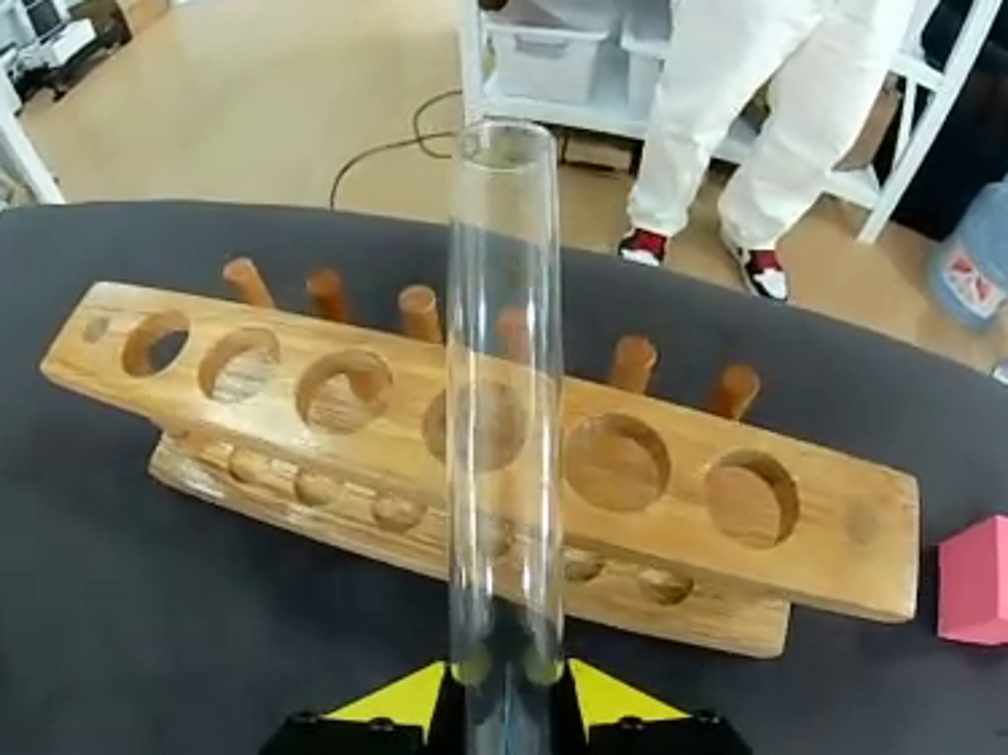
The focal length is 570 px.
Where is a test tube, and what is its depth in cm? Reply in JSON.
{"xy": [501, 291], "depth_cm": 10.0}
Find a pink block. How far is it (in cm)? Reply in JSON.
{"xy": [985, 581], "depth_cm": 15.9}
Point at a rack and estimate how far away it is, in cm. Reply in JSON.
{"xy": [608, 106], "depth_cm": 123.7}
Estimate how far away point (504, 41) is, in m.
1.096
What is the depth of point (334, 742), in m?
0.070
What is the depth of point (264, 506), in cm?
18.5
